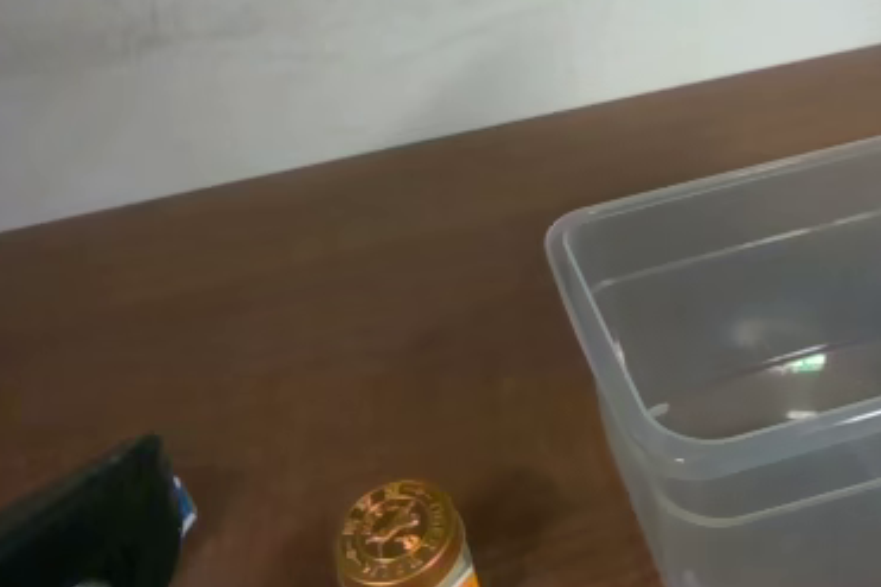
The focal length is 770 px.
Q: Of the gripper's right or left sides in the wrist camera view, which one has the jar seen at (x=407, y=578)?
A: left
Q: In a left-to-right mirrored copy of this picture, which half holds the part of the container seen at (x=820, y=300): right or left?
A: left
